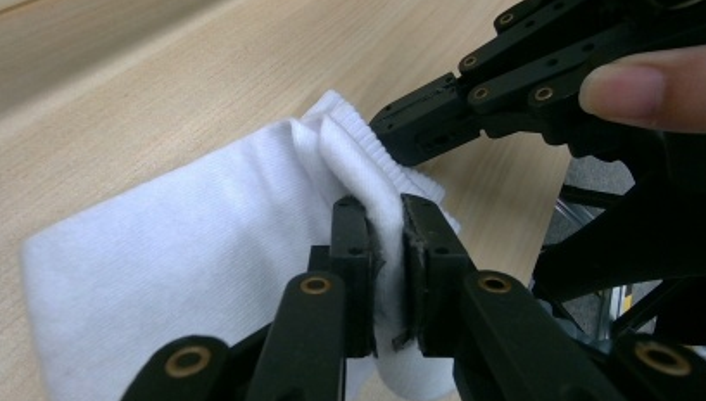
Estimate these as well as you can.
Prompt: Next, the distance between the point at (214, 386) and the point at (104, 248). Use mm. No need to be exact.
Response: 65mm

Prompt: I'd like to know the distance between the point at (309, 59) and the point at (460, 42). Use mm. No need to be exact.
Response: 112mm

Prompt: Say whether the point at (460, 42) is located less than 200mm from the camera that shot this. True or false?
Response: False

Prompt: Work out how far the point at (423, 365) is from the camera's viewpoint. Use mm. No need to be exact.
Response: 95mm

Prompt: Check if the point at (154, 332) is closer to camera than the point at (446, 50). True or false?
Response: True

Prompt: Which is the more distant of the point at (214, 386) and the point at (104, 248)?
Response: The point at (104, 248)

